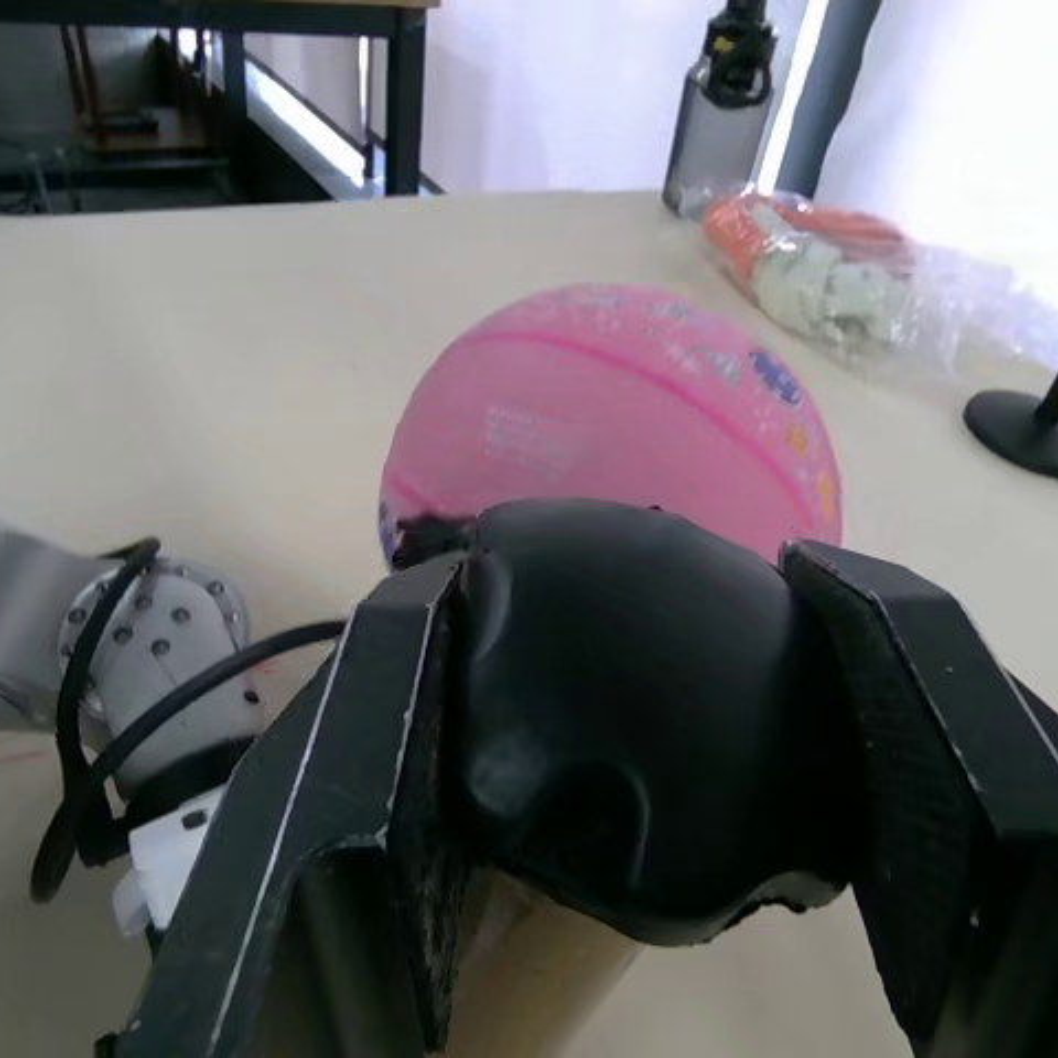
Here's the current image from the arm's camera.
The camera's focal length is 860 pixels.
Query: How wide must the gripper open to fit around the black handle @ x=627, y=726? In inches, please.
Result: 1.3 inches
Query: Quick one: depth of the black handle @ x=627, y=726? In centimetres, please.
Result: 6.7 centimetres
